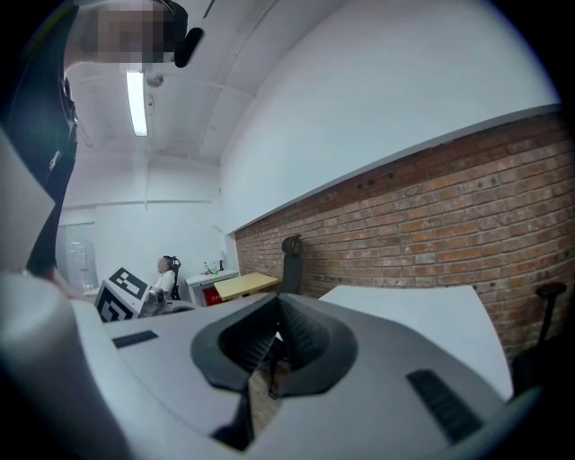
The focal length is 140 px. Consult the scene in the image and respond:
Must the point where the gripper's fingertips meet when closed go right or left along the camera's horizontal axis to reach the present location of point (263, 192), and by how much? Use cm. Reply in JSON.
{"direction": "left", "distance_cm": 21.4}

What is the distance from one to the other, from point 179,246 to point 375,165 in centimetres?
246.6

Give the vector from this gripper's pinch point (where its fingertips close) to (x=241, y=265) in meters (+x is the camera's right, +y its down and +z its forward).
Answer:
(-0.756, 0.571, 2.066)

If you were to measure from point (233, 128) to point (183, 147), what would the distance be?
112.5 cm

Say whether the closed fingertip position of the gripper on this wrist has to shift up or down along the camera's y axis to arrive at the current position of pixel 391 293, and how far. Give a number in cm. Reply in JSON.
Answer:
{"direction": "down", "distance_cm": 28.6}

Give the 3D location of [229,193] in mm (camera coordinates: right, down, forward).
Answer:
(-900, -547, 2013)

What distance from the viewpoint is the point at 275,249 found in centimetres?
140.2

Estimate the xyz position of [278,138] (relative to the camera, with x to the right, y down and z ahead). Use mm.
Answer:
(-67, -774, 1050)

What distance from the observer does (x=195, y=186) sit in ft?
6.84

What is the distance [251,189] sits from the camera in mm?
1461

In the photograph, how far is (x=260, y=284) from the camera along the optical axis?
1237 mm

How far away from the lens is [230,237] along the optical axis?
2286 mm

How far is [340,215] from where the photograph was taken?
0.85 meters

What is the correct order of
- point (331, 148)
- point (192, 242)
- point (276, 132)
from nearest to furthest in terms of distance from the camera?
point (331, 148) → point (276, 132) → point (192, 242)

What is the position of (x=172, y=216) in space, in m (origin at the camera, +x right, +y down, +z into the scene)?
(-1.797, -0.192, 1.758)

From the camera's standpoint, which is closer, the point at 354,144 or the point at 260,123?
the point at 354,144

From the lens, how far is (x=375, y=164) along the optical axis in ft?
1.90

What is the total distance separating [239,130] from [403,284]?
2438 mm

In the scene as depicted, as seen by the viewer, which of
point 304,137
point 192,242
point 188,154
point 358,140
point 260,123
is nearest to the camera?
point 358,140

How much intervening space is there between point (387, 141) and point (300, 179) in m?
0.57

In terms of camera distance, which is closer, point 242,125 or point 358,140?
point 358,140

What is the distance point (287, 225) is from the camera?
4.064ft

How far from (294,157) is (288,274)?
2.889ft

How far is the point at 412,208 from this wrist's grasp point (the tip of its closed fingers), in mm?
777

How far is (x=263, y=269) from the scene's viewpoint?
1.61 m

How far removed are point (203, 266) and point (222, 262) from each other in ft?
1.02
